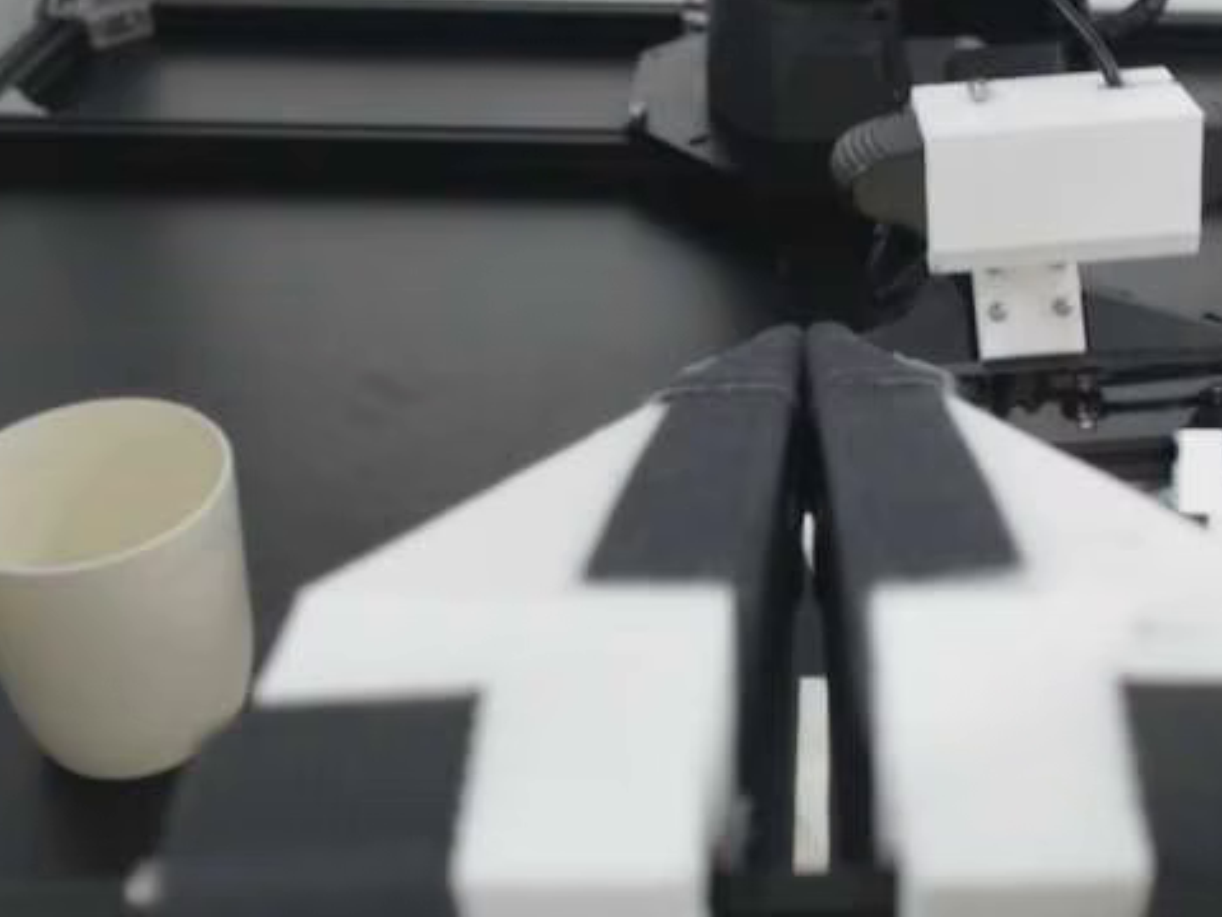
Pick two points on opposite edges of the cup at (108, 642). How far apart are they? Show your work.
True size ~ 10.5 cm
Opposite edges: (82, 403), (124, 780)
Size in the image = sqrt((124 - 82)**2 + (780 - 403)**2) = 379 px
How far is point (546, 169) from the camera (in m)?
0.724
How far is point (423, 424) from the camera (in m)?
0.578
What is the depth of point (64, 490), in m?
0.462
